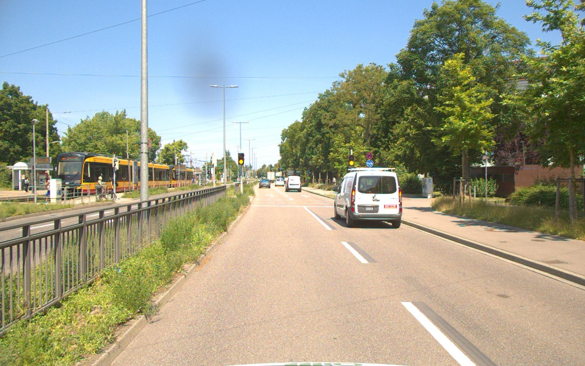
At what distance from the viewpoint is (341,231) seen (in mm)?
14278

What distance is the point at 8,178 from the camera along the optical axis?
5584 centimetres

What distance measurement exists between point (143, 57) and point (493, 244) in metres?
8.62

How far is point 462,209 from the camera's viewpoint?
64.4ft

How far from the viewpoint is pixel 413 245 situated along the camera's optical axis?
1139 cm

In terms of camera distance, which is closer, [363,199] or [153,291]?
[153,291]

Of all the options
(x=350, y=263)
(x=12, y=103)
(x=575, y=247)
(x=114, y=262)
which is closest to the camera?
(x=114, y=262)

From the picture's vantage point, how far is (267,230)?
14.5 m

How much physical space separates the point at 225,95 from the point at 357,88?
24.0 meters

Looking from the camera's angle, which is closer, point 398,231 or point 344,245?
point 344,245

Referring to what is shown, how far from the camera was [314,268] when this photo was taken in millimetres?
8449

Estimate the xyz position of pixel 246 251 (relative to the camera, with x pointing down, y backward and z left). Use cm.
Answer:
(143, -1036, 108)

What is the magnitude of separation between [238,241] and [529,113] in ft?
28.4

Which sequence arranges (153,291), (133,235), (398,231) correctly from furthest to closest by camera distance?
1. (398,231)
2. (133,235)
3. (153,291)

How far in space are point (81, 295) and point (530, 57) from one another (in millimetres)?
12500

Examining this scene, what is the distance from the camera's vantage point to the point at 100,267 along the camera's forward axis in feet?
22.3

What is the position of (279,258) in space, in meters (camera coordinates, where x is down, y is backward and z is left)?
(1.43, -9.45, 0.34)

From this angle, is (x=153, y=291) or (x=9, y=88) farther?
(x=9, y=88)

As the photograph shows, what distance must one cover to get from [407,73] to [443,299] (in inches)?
1222

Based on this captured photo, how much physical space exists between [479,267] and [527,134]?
23.0 ft

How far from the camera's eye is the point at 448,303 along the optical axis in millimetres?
6169

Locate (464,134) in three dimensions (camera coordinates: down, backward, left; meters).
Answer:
(-1.83, -20.68, -7.02)

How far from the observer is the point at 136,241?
8.66 m
